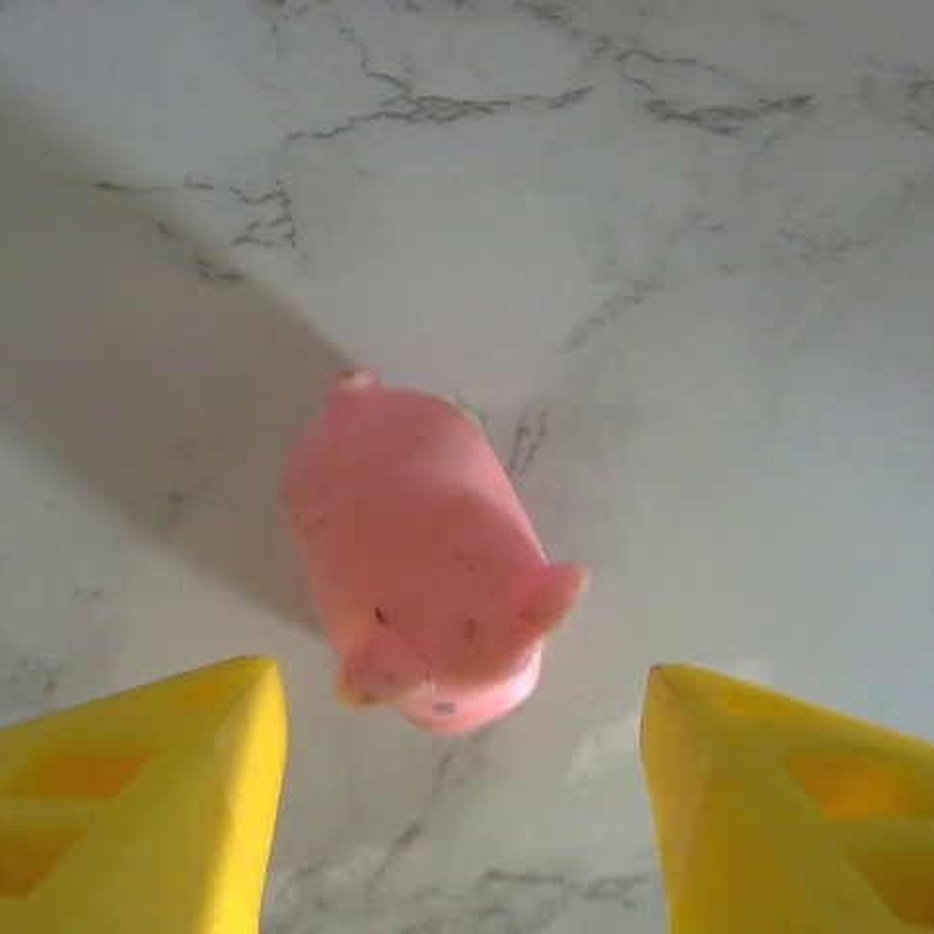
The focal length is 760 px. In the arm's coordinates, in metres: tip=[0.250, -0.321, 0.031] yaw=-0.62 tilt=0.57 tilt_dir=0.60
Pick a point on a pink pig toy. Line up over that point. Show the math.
Pink pig toy: pixel (438, 598)
Going straight down, the gripper lands at: (468, 701)
Gap right in the picture ≈ -0.005 m
Gap up in the picture ≈ 0.015 m
Picture right, in the arm's axes = (cos(yaw), sin(yaw)) = (cos(-0.62), sin(-0.62)) = (0.814, -0.581)
Picture up, in the arm's axes = (-sin(yaw), cos(yaw)) = (0.581, 0.814)
Move = gap right × picture right + gap up × picture up = -0.005 × (0.814, -0.581) + 0.015 × (0.581, 0.814) = (0.005, 0.015) m
Target = tip + move = (0.250, -0.321) + (0.005, 0.015) = (0.255, -0.306) m
Length of the move = √(0.005² + 0.015²) = 0.016 m
Lined up before the move (within 0.02 m)? 0.016 < 0.02, so yes
